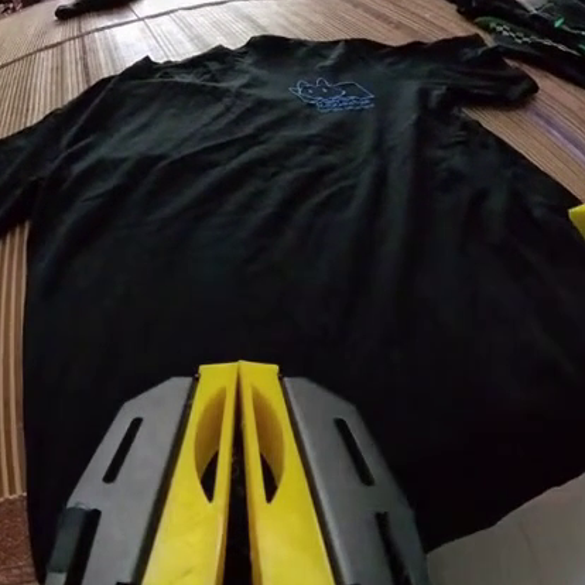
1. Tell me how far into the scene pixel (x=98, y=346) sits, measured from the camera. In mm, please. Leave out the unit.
307
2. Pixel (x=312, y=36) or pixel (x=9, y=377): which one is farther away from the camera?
pixel (x=312, y=36)
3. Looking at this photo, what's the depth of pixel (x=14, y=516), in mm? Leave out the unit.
217
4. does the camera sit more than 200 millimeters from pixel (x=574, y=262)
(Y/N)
Y.
